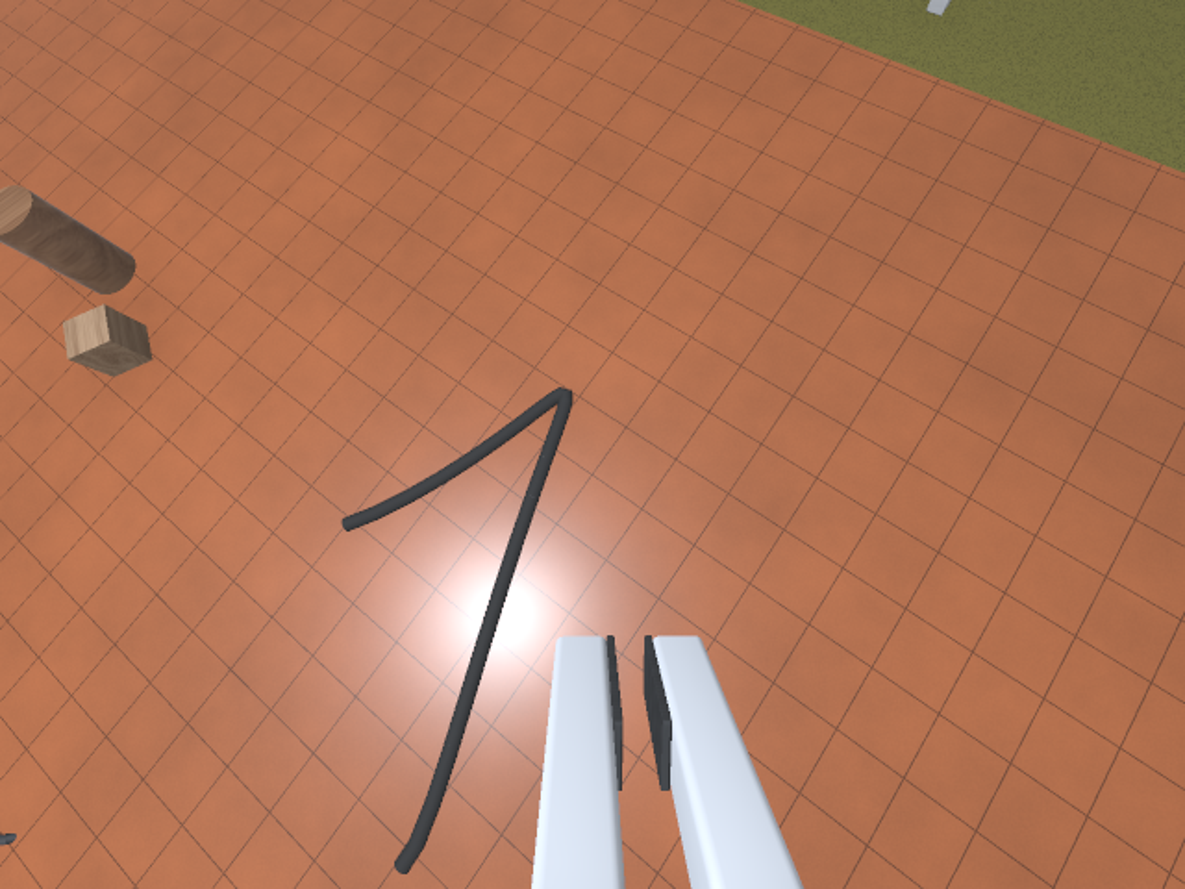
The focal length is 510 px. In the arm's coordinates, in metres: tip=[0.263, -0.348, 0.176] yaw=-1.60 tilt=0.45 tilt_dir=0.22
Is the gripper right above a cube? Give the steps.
Cube: pixel (106, 341)
Spot straight below the gripper: (636, 631)
Gap right in the image ≈ -0.247 m
Gap up in the image ≈ 0.131 m
Image right, in the arm's axes = (cos(yaw), sin(yaw)) = (cos(-1.60), sin(-1.60)) = (-0.029, -1.000)
Image up, in the arm's axes = (-sin(yaw), cos(yaw)) = (1.000, -0.029)
Move = gap right · image right + gap up · image up = -0.247 · (-0.029, -1.000) + 0.131 · (1.000, -0.029) = (0.138, 0.243) m
New position = tip + move = (0.263, -0.348) + (0.138, 0.243) = (0.401, -0.105) m
Length of the move = √(0.138² + 0.243²) = 0.279 m
Lined up (within 0.02 m)? 0.279 ≥ 0.02, so no
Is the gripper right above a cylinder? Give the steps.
Cylinder: pixel (62, 241)
Spot straight below the gripper: (636, 631)
Gap right in the image ≈ -0.270 m
Gap up in the image ≈ 0.179 m
Image right, in the arm's axes = (cos(yaw), sin(yaw)) = (cos(-1.60), sin(-1.60)) = (-0.029, -1.000)
Image up, in the arm's axes = (-sin(yaw), cos(yaw)) = (1.000, -0.029)
Move = gap right · image right + gap up · image up = -0.270 · (-0.029, -1.000) + 0.179 · (1.000, -0.029) = (0.187, 0.265) m
New position = tip + move = (0.263, -0.348) + (0.187, 0.265) = (0.450, -0.083) m
Length of the move = √(0.187² + 0.265²) = 0.324 m
Lined up (within 0.02 m)? 0.324 ≥ 0.02, so no
